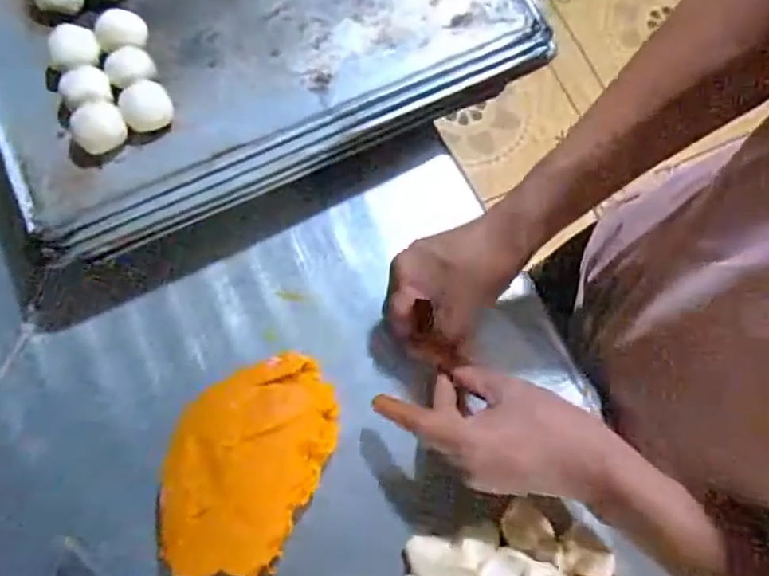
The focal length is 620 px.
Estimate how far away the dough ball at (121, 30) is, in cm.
51.3
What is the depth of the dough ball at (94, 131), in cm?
48.4
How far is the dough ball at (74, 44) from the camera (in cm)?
50.4
